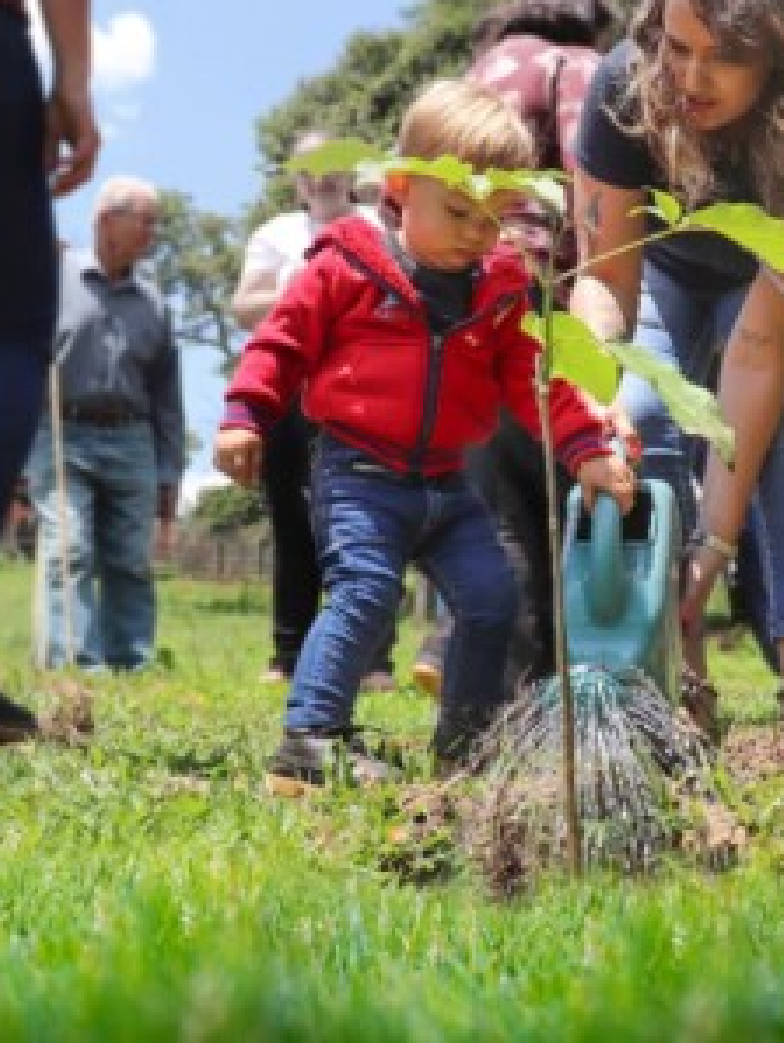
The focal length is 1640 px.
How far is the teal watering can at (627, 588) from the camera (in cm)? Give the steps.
Opposite edges: (664, 481), (666, 695)
Physical size ≈ 31.8 cm
Size in the image = √((666 − 664)² + (695 − 481)²) = 214 px
Distance = focal length × physical size ÷ size in the image = 1640 × 31.8 ÷ 214 = 243.7 cm
